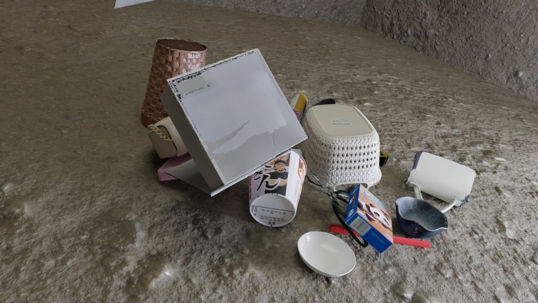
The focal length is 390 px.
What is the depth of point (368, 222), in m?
0.738
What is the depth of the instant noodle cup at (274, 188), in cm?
75.3
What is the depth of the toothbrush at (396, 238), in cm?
77.4
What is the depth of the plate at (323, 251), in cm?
67.2
